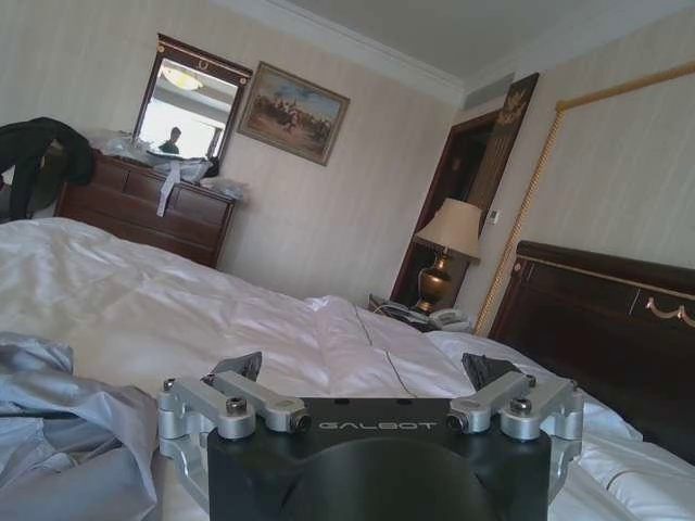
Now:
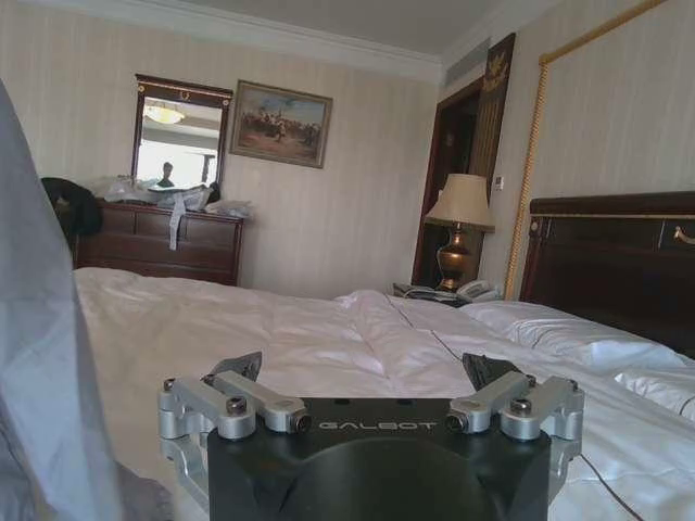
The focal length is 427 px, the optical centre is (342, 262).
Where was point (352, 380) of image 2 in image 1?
[291, 389]
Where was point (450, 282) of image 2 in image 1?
[425, 305]
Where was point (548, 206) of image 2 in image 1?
[535, 250]
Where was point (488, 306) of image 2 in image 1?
[454, 337]
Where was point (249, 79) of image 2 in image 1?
[270, 63]
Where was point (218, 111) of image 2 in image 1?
[234, 87]
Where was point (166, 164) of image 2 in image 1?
[175, 129]
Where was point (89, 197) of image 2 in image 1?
[85, 146]
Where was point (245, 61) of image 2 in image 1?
[271, 44]
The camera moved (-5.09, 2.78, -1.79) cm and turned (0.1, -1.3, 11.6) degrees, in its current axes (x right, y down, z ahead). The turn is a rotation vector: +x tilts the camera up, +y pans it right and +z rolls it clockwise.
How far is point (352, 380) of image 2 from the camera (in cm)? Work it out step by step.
In image 1: (291, 389)
Lens distortion: small
Corrected for the turn = (291, 389) rotated by (-0.1, 1.3, -11.6) degrees = (327, 396)
Parallax in x = 327 - 352 = -25 px
Pixels from centre = 327 - 342 = -15 px
Depth = (focal length * move right - pixels from centre * move ahead) / parallax = (427 * (-5.09) - (-15) * (-1.79)) / (-25) = (-2173.43 - 26.85) / (-25) = -2200.28 / (-25) = 88.0 cm
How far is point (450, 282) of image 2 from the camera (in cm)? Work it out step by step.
In image 1: (425, 305)
Lens distortion: small
Corrected for the turn = (425, 305) rotated by (-0.1, 1.3, -11.6) degrees = (442, 287)
Parallax in x = 442 - 450 = -8 px, too small to triangulate
Depth: about 267.7 cm
